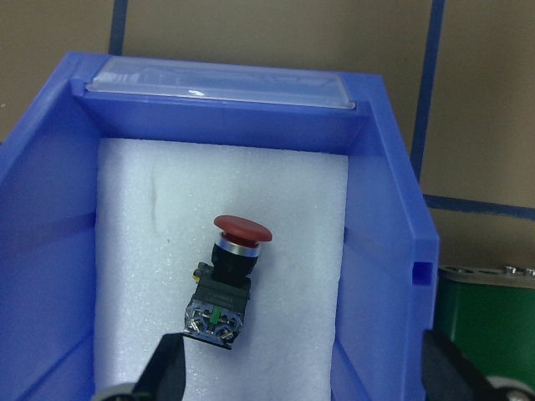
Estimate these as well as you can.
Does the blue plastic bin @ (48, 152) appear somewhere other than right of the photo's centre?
yes

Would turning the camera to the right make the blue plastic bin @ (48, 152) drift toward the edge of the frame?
yes

